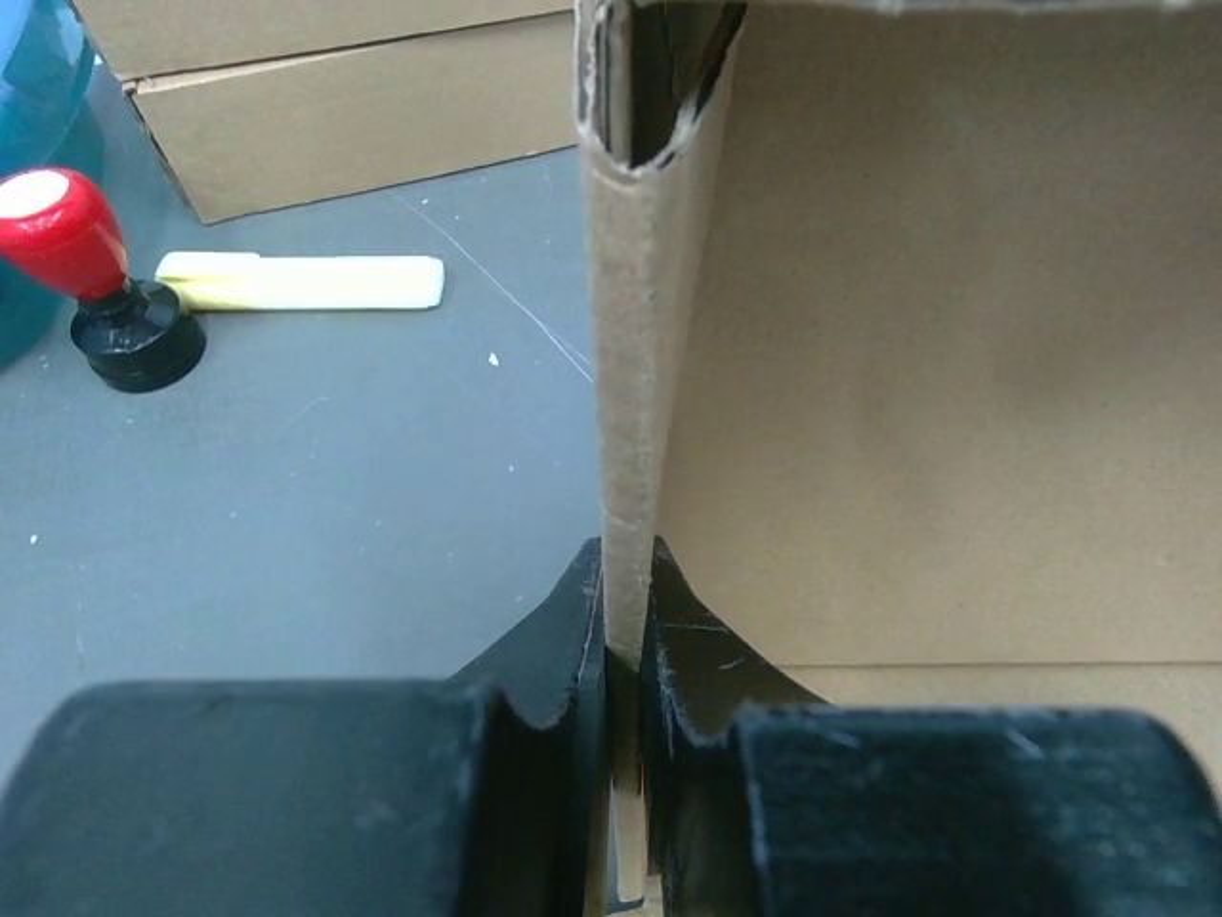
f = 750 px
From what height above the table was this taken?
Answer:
217 millimeters
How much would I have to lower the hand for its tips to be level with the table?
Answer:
82 millimeters
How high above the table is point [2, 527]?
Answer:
0 millimeters
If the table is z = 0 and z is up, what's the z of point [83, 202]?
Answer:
71 millimeters
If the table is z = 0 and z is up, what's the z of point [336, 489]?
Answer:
0 millimeters
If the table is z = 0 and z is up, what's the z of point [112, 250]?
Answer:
53 millimeters
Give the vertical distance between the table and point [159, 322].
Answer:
21 millimeters
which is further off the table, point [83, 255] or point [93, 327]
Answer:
point [83, 255]
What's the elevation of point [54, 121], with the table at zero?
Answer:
68 millimeters
